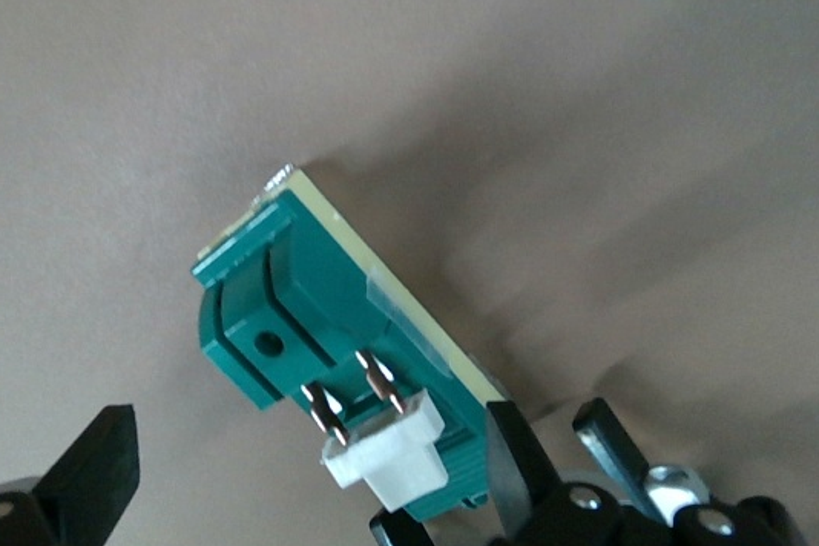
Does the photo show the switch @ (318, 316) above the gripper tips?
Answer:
yes
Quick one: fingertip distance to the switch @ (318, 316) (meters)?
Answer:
0.028 m
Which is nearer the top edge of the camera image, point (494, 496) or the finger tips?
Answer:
the finger tips
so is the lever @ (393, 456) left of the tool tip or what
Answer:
no
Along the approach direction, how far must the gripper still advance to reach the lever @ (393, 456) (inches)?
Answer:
0.3 in
